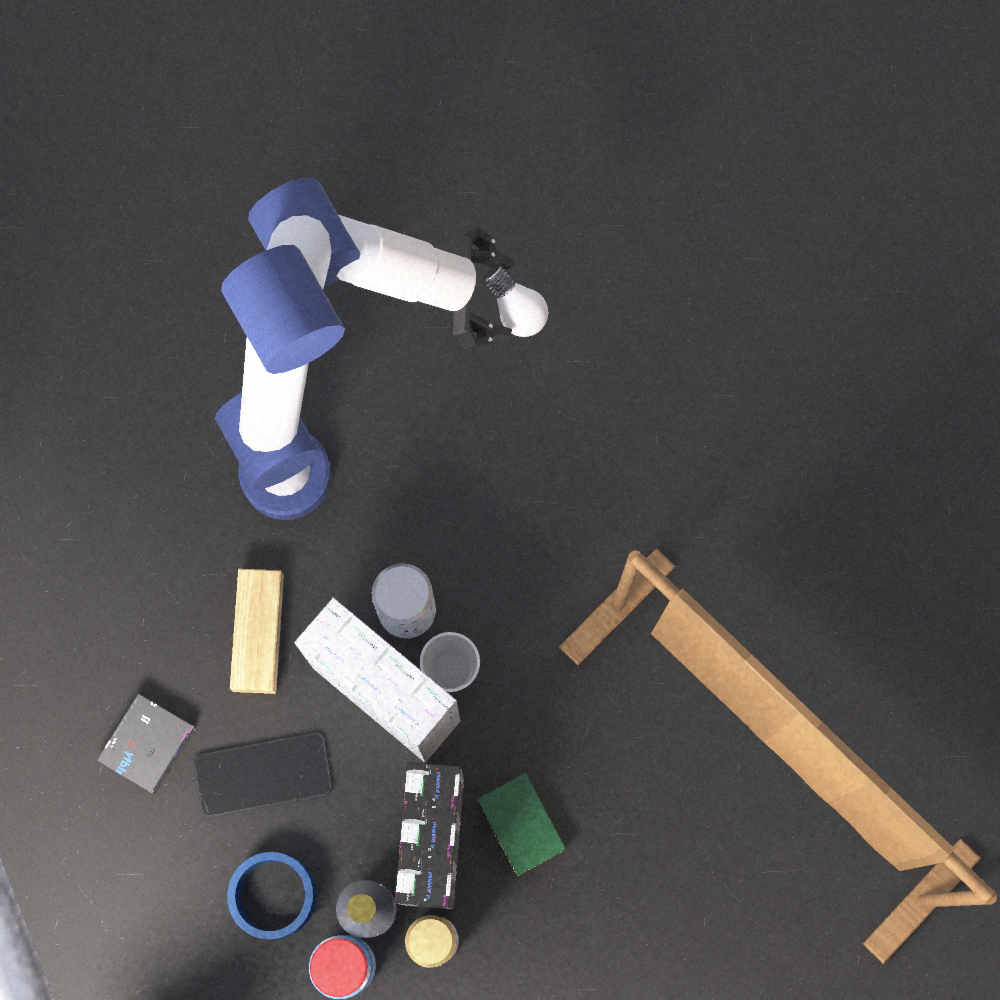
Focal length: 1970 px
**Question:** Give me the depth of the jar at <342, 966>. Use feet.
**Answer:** 6.8

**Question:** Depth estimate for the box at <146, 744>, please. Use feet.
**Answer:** 7.2

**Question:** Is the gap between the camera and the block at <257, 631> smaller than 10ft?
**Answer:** yes

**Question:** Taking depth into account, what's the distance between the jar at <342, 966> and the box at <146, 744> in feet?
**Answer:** 1.1

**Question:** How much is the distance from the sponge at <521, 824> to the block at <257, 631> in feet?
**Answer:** 1.2

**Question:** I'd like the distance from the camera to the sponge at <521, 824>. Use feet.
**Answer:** 7.2

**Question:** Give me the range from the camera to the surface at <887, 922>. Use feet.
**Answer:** 7.1

